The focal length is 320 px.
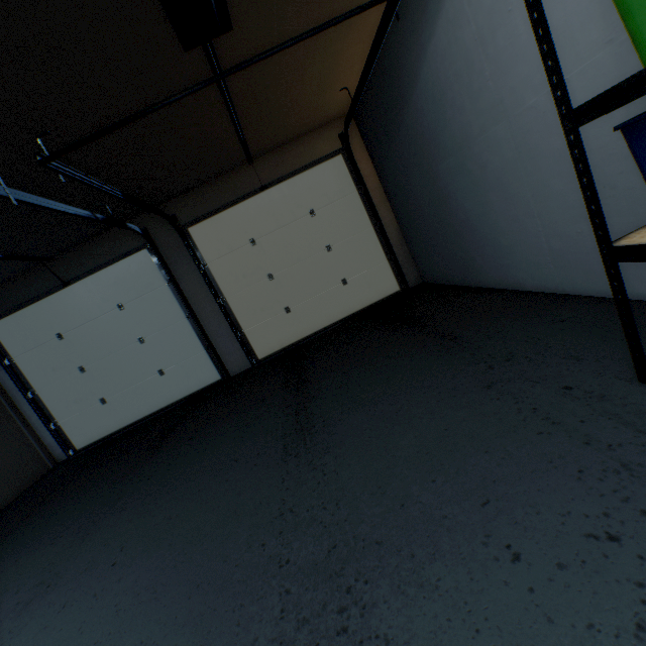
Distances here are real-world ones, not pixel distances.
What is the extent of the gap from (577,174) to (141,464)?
3.62m

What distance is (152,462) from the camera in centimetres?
288

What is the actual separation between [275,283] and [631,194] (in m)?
3.65

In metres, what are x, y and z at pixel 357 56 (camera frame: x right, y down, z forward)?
(0.32, -2.49, 3.01)

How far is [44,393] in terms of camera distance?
443cm

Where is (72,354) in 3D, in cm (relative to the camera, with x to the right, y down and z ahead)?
(-341, 43, 439)

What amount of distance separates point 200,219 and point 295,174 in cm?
140

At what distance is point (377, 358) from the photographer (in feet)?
8.98

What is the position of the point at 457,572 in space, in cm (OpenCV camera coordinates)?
(39, 72, 93)

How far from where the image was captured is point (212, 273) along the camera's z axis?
440 centimetres

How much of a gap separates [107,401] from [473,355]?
4.78 meters

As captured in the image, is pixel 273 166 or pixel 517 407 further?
pixel 273 166

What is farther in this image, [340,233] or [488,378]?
[340,233]

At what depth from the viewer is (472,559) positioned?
939 mm

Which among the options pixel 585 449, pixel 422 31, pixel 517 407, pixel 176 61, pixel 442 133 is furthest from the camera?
pixel 442 133

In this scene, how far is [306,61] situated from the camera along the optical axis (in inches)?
107

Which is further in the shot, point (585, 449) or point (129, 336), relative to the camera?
point (129, 336)

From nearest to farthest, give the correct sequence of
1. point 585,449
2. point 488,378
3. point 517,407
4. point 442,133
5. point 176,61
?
point 585,449 → point 517,407 → point 488,378 → point 176,61 → point 442,133

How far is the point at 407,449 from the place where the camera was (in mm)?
1507

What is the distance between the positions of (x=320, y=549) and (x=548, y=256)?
2289 millimetres

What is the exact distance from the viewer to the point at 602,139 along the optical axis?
5.16 feet

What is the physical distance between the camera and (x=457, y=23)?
204 cm

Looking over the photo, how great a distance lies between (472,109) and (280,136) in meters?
2.41
